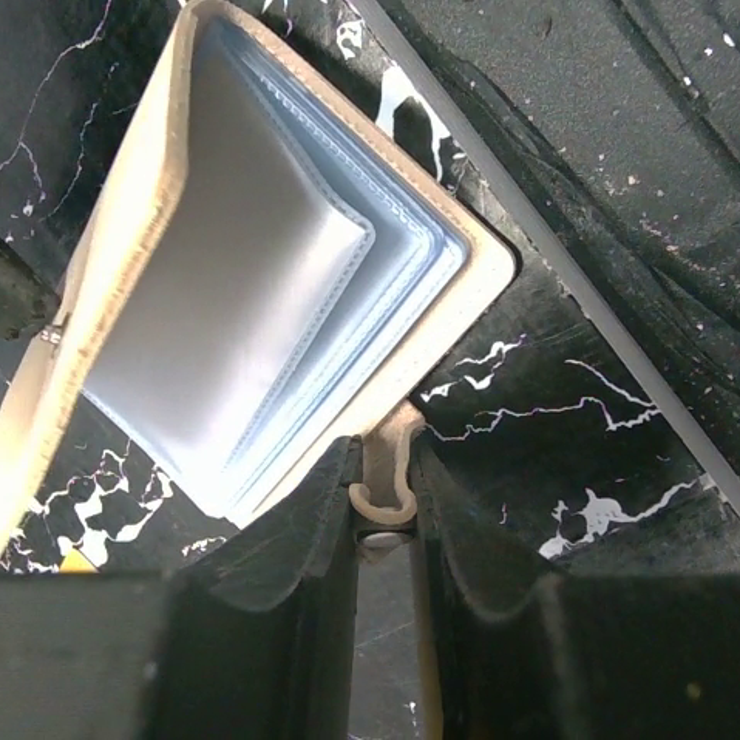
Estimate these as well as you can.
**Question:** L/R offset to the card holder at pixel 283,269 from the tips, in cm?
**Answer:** 2.0 to the left

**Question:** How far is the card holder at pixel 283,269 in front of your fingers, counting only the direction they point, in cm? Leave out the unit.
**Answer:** 2.4

